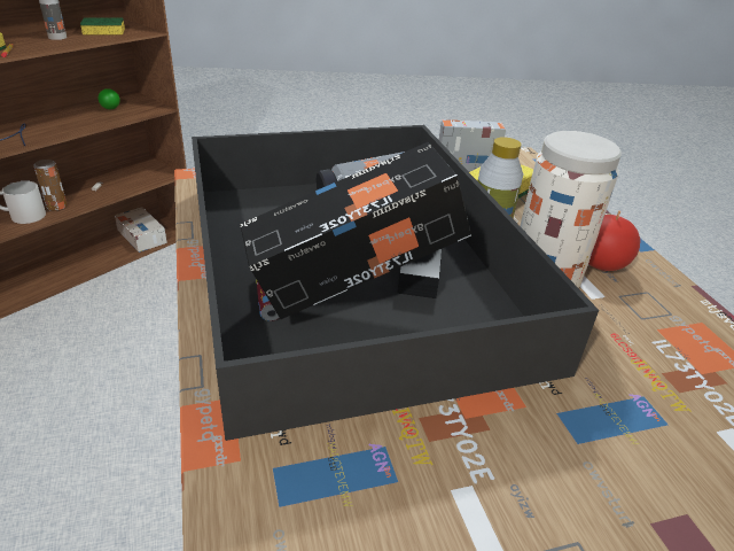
| the box @ 356,230 depth (from camera) | 19 inches |
| the spot at pixel 531,334 vs the spot at pixel 608,173 closest | the spot at pixel 531,334 |
| the jar @ 570,198 depth value | 21 inches |
| est. distance the jar @ 570,198 to the spot at pixel 375,545 | 14 inches |
| the spot at pixel 531,334 to the box @ 356,230 straight line | 6 inches |
| true distance the spot at pixel 608,173 to the spot at pixel 498,340 | 8 inches |
